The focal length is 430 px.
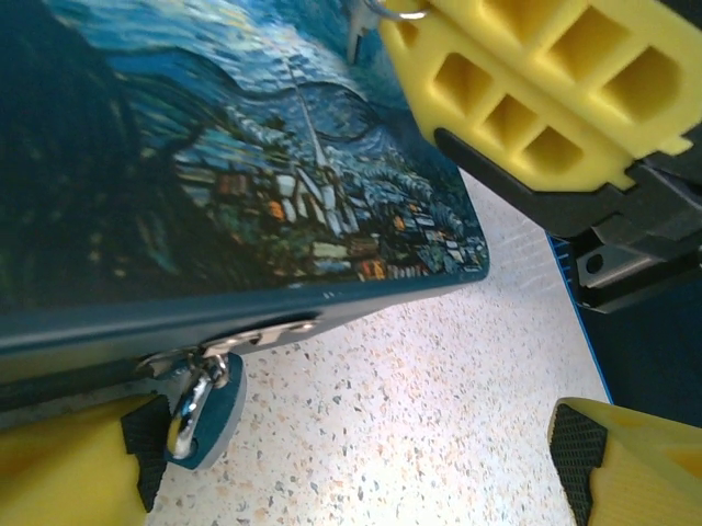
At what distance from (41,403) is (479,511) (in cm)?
20.0

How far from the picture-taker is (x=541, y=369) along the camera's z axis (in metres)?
0.363

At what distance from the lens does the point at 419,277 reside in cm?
8.3

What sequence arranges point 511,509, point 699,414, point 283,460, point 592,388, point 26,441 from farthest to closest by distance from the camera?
point 699,414 > point 592,388 > point 511,509 > point 283,460 > point 26,441

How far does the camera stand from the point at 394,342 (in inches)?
8.21

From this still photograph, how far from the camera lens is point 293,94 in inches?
2.93

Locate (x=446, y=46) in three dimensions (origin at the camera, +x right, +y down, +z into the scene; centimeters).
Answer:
(1.7, -3.9, 7.7)

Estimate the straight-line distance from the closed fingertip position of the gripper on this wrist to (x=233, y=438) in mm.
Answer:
51

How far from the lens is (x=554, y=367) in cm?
39.3

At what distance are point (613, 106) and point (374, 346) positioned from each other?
0.144m

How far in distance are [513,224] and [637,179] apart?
419mm

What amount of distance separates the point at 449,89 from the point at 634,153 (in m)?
0.036

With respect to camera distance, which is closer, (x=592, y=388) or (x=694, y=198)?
(x=694, y=198)

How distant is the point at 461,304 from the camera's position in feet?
0.941

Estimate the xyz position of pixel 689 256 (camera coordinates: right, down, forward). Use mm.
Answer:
(78, -1, 98)

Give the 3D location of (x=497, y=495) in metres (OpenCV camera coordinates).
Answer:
(0.079, 0.126, 0.229)

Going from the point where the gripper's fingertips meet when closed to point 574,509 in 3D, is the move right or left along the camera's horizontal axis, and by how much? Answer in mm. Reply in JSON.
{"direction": "right", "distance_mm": 43}

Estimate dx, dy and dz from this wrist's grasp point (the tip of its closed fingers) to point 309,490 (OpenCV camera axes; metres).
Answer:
(-0.015, 0.041, 0.046)

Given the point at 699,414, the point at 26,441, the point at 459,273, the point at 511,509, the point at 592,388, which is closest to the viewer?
the point at 26,441

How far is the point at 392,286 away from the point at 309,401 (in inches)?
3.65

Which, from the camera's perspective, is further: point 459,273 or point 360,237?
point 459,273

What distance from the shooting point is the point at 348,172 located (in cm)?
7.8

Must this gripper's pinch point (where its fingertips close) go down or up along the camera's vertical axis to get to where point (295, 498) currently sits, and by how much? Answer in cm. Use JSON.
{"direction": "down", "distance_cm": 4.0}

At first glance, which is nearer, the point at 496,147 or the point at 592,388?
the point at 496,147

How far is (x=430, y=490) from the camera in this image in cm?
18.7

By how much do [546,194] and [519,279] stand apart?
0.347 meters

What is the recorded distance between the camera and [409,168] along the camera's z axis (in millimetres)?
97
